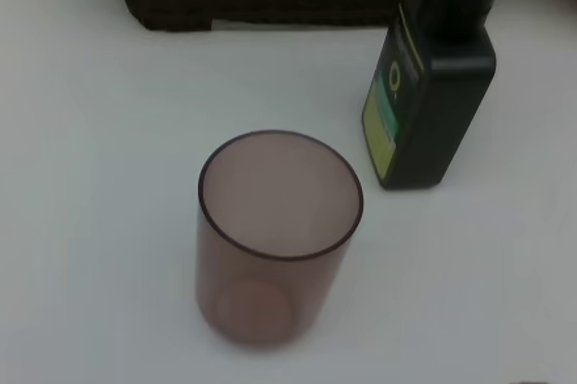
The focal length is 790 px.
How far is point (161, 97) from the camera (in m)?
0.516
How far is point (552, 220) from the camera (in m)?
0.471
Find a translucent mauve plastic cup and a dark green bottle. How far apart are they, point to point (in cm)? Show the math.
Translucent mauve plastic cup: pixel (279, 193), depth ≈ 37.7 cm
Dark green bottle: pixel (437, 64), depth ≈ 38.8 cm
Difference in the image plane ≈ 9.9 cm
Depth difference = 38.8 - 37.7 = 1.1 cm
Distance = √(difference in the image plane² + depth difference²) = √(9.9² + 1.1²) = 10.0 cm
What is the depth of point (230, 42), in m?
0.556
